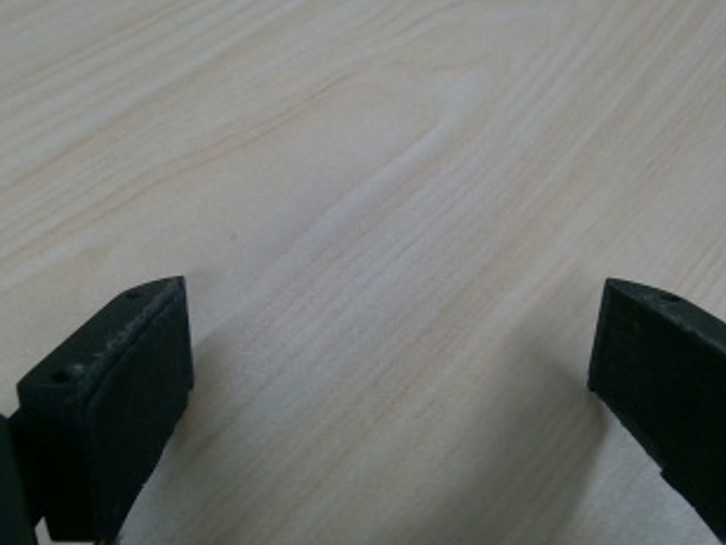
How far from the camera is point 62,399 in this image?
0.186ft

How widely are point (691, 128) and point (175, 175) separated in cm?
13.6

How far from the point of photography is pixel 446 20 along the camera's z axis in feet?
0.508

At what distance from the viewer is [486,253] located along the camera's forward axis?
0.118m

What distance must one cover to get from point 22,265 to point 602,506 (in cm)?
12.9

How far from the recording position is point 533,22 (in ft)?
0.514

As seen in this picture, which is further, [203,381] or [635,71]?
[635,71]

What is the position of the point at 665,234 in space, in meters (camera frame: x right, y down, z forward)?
(0.072, -0.009, 0.124)

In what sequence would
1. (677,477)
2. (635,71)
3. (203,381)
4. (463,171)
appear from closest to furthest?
(677,477) → (203,381) → (463,171) → (635,71)

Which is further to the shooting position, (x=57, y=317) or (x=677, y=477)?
(x=57, y=317)

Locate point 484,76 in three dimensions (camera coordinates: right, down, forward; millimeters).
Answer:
(34, -55, 145)

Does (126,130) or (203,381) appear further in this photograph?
(126,130)

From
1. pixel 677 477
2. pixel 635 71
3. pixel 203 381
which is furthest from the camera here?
pixel 635 71

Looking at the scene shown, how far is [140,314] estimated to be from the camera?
0.073 metres

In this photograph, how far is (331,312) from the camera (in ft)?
0.360

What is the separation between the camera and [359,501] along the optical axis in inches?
3.68

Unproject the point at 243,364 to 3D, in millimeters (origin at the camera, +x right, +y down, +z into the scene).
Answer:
(-24, 19, 104)

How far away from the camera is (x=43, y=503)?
0.060m

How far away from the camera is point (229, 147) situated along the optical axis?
129 millimetres

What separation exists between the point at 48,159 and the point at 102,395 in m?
0.090

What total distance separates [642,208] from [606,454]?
0.201ft

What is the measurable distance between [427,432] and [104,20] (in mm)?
147
